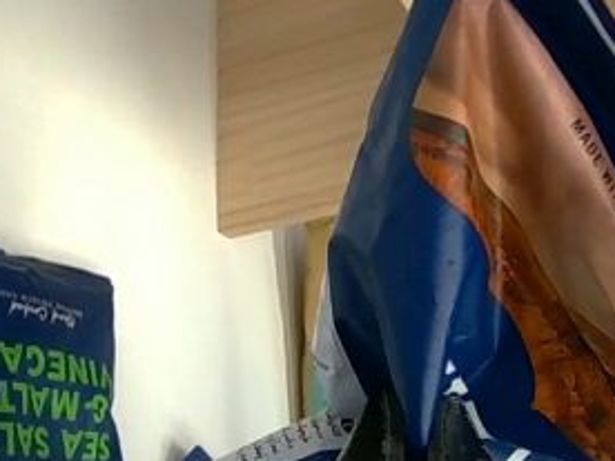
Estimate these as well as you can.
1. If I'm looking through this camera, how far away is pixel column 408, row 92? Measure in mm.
Roughly 135mm.
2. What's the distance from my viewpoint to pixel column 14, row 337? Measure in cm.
37.3cm, roughly.
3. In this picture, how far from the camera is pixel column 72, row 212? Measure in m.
Roughly 0.464m from the viewpoint.
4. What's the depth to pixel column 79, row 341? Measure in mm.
That's 406mm.
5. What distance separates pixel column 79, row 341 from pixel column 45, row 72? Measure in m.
Just about 0.149m.
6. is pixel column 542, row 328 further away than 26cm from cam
no
